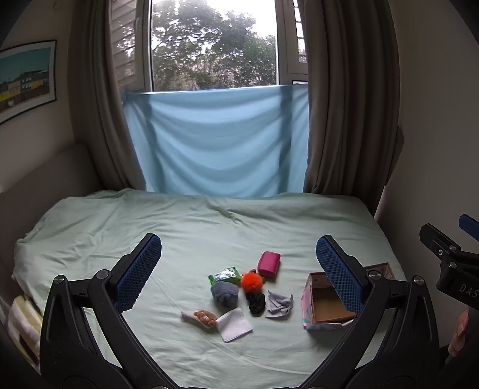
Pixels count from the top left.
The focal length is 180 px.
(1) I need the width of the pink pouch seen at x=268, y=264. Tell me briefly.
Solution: Just about 7.5 centimeters.
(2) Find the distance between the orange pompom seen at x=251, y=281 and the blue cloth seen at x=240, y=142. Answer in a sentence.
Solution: It comes to 84.4 centimeters.
